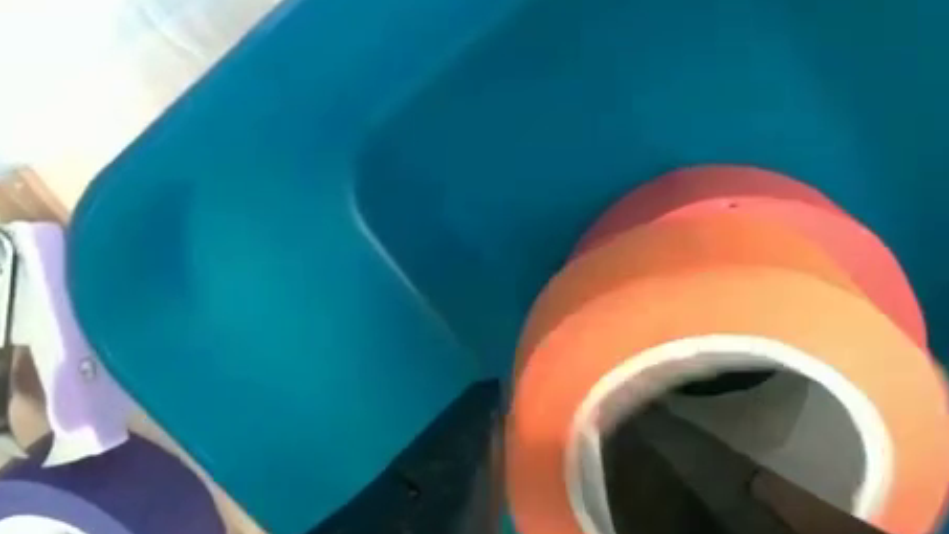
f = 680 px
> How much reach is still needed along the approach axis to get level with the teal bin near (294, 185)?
27 millimeters
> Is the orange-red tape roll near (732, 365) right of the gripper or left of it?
right
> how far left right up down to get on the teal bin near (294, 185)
48 millimeters to the left and 30 millimeters up
